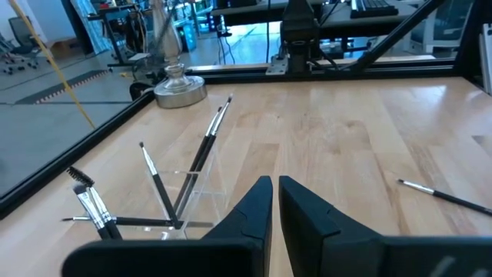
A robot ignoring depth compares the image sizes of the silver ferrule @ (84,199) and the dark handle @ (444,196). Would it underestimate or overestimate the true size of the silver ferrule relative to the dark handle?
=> Overestimate
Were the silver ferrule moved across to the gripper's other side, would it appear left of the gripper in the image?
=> No
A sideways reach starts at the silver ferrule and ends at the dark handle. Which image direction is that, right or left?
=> Right
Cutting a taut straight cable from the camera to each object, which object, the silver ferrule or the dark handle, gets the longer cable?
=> The dark handle
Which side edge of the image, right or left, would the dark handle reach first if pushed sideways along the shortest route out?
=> Right
